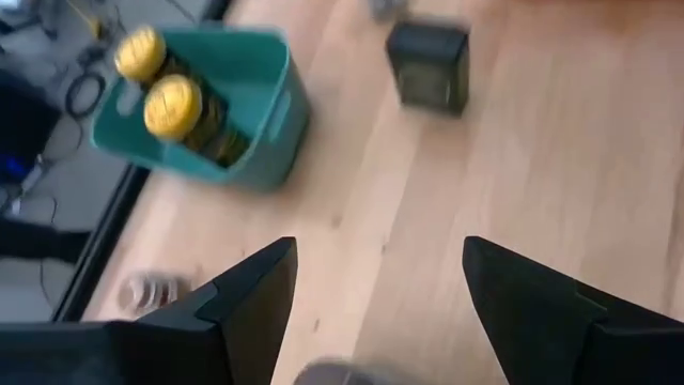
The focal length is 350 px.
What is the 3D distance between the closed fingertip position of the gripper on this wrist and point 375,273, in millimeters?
187

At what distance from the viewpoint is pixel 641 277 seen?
0.232 metres

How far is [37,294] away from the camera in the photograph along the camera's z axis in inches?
64.23

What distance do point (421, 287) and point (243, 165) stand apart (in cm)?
17.2

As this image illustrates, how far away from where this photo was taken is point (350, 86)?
1.171 feet

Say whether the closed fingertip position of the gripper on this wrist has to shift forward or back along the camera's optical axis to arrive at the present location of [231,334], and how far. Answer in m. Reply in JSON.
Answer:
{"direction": "back", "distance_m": 0.049}

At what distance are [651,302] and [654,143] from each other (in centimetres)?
11.5

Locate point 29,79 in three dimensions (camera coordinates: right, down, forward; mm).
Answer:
(-2040, -749, 2217)

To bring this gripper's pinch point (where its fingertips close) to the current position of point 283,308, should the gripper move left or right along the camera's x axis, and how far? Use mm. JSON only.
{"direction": "left", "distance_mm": 26}

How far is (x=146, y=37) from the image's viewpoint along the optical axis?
0.308 metres

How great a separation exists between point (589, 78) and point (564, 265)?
0.157 m

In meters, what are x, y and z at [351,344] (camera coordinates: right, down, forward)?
(0.005, 0.120, 0.278)

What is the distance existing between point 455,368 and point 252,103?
0.323 m

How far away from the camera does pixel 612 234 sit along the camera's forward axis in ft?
0.803

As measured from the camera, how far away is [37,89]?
2.050 meters

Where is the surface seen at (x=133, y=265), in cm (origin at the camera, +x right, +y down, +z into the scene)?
(-23.1, 7.7, 37.5)

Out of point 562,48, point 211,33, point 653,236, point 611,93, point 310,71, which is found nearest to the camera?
point 653,236

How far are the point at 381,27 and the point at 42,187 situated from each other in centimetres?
226.1

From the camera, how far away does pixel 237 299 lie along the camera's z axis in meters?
0.065

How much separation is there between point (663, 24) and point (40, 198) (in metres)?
2.467

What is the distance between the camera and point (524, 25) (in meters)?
0.316

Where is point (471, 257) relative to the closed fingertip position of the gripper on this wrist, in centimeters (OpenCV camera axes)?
(2.7, -0.1, -0.9)

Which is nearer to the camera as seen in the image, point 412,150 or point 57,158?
point 412,150

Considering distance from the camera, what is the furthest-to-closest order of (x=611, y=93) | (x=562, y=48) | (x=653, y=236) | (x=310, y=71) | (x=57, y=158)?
(x=57, y=158) → (x=310, y=71) → (x=562, y=48) → (x=611, y=93) → (x=653, y=236)

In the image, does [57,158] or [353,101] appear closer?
[353,101]

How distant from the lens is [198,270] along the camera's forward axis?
1.138ft

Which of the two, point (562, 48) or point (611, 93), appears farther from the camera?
point (562, 48)
